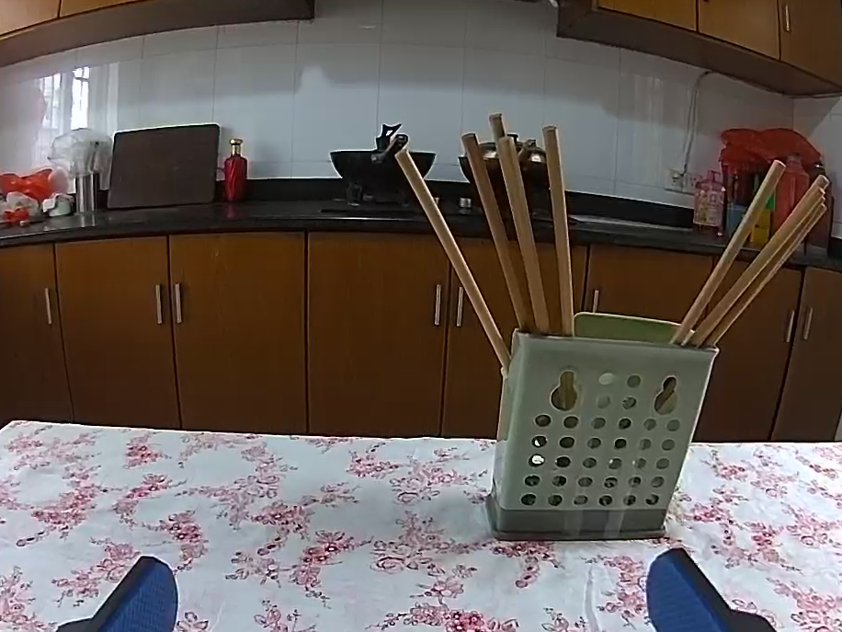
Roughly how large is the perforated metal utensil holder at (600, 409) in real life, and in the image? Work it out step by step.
Actual size ≈ 15.3 cm
Opposite edges: (587, 538), (616, 316)
Apparent size = √((616 - 587)² + (538 - 316)²) = 224 px
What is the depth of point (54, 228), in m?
1.375
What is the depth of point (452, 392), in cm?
156.5
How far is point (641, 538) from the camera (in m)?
0.365
